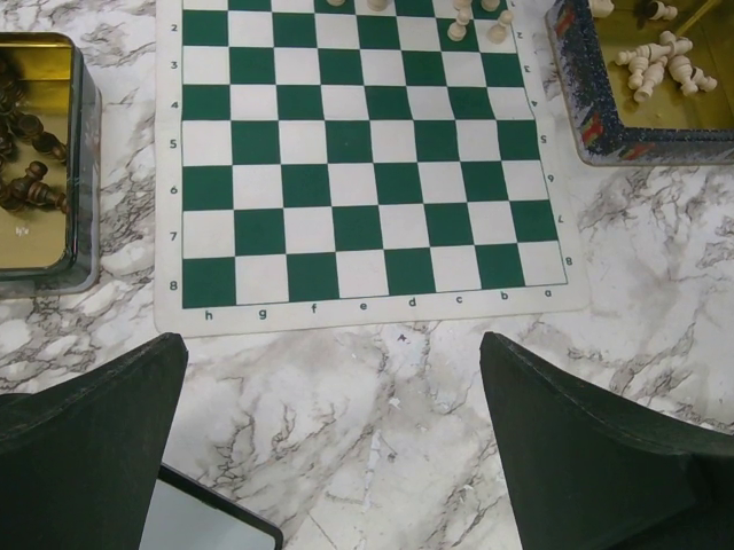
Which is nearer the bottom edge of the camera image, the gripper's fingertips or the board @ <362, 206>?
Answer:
The gripper's fingertips
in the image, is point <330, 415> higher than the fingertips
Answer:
No
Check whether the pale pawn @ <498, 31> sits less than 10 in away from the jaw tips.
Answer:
No
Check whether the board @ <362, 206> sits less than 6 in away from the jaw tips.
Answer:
No
